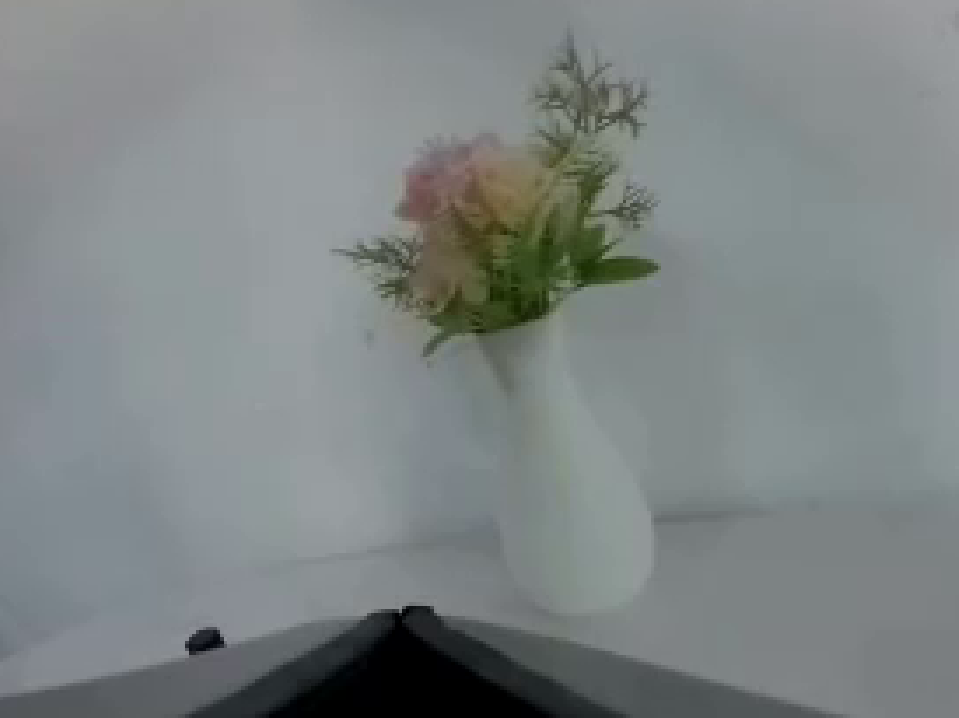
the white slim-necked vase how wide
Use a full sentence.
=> The white slim-necked vase has a width of 3 in.
